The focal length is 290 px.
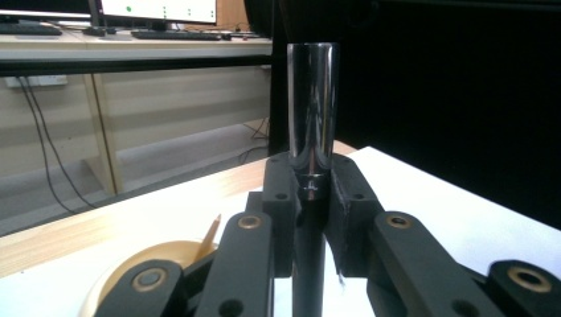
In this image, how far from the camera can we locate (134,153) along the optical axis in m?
1.579

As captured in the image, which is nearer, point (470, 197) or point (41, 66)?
point (470, 197)

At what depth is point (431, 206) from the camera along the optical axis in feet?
1.484

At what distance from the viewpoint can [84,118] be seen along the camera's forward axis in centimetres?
120.4

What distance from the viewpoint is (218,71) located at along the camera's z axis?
5.104 ft

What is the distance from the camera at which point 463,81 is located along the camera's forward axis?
84.9cm

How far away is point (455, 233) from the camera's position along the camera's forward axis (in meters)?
0.402

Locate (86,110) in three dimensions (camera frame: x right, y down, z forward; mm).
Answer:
(-819, -204, 1201)

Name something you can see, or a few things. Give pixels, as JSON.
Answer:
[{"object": "metal cylinder", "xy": [314, 111]}]

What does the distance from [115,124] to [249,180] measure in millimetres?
1087

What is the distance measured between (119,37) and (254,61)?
635mm

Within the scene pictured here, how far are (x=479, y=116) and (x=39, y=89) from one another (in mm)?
1507

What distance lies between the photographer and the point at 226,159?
1.961 meters

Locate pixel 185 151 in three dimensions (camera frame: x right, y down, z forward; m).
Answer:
(-0.586, -0.045, 1.773)

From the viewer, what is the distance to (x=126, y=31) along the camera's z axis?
4.820 ft

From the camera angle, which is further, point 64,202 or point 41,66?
point 64,202

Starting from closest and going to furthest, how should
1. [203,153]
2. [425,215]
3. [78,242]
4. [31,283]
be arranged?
[31,283] < [78,242] < [425,215] < [203,153]

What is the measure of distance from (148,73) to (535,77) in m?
1.403
